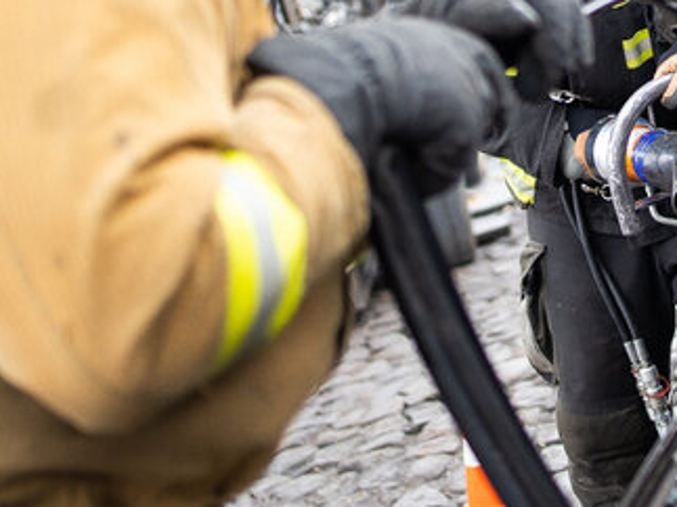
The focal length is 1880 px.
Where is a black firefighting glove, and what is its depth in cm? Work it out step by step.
Pixel: (401, 89)
Opposite edges: (260, 42), (504, 124)
Apparent span = √((504 − 260)² + (124 − 42)²) = 257 px
Physical span ≈ 22.0 cm
Depth = focal length × physical span ÷ apparent span = 1880 × 22.0 ÷ 257 = 160.9 cm
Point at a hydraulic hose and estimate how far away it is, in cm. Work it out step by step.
Pixel: (621, 321)
Opposite edges: (564, 185), (665, 432)
Apparent span = √((665 − 564)² + (432 − 185)²) = 267 px
Physical span ≈ 39.8 cm
Depth = focal length × physical span ÷ apparent span = 1880 × 39.8 ÷ 267 = 280.2 cm
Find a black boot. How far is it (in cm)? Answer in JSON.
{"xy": [604, 457], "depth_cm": 290.1}
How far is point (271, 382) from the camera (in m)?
1.616
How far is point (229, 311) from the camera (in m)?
1.492
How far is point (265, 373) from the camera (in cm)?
161.3
